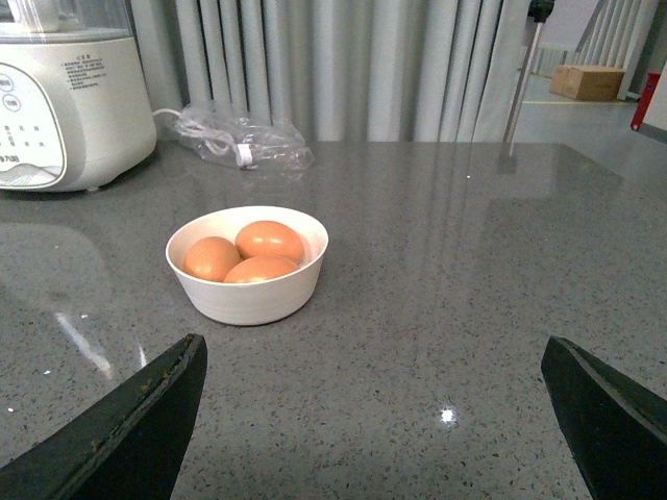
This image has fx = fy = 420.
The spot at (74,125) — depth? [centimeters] That's 44.1 cm.
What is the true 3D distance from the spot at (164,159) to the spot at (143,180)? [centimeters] It's about 8.0 cm.
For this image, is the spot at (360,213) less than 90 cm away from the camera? Yes.
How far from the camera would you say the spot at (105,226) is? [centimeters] Looks like 42.6 cm.
